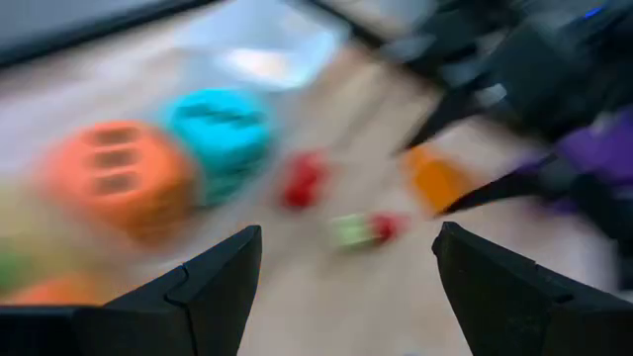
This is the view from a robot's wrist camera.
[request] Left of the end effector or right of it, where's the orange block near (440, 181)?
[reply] Right
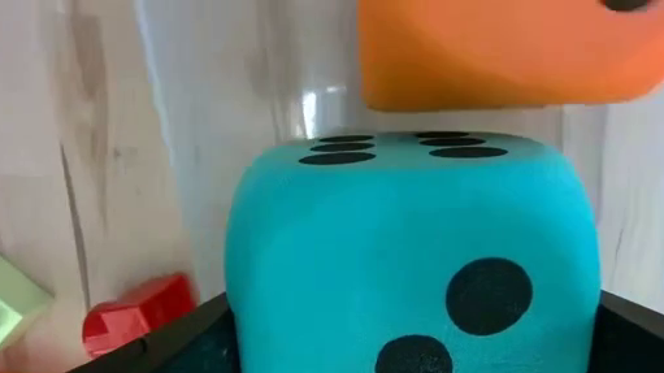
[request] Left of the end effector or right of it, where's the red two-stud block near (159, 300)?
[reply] Left
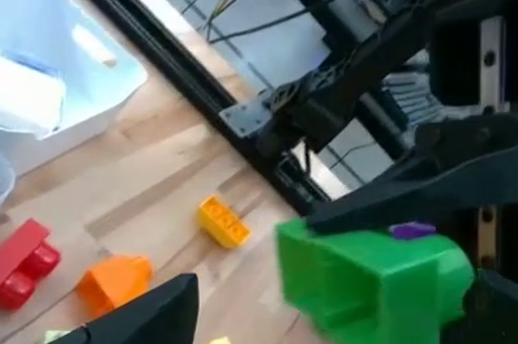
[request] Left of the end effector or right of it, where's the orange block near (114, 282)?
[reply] Left
